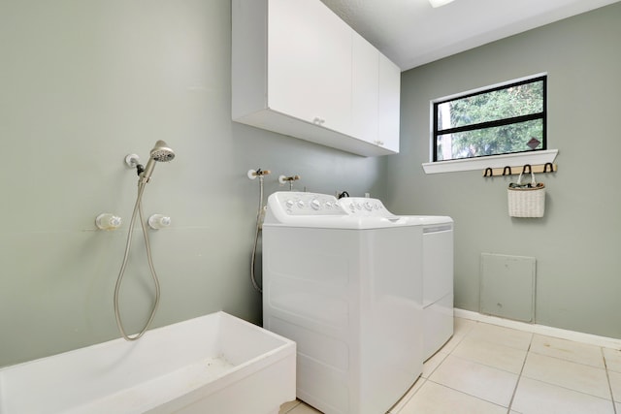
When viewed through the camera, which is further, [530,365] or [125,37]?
[530,365]

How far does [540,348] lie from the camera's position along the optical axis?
1.97 metres

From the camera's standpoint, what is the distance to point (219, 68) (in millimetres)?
1638

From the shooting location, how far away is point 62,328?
3.67 feet

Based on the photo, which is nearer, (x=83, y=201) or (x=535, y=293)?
(x=83, y=201)

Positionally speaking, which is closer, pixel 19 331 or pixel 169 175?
pixel 19 331

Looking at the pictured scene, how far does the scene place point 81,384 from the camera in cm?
108

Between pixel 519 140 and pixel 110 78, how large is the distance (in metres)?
2.93

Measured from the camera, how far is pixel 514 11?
2066 millimetres

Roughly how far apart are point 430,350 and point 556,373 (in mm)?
695

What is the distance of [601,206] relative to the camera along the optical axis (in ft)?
6.57

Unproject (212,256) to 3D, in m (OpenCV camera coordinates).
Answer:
(-0.56, 0.28, 1.60)

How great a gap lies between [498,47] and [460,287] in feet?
7.10

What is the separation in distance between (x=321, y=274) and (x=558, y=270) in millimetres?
2047

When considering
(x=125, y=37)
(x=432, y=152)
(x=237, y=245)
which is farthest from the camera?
(x=432, y=152)

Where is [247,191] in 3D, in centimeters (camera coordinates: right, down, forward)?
(-40, -10, 177)

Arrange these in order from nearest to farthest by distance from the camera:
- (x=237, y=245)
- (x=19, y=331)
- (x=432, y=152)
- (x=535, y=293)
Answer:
(x=19, y=331)
(x=237, y=245)
(x=535, y=293)
(x=432, y=152)

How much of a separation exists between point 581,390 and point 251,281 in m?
1.91

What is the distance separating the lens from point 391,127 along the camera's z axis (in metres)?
2.45

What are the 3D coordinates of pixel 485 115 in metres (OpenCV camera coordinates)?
(1.62, -0.84, 2.60)

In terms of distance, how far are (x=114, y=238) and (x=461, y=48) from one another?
306 centimetres

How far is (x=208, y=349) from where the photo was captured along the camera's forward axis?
4.72 feet

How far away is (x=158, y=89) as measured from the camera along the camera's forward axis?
139 cm
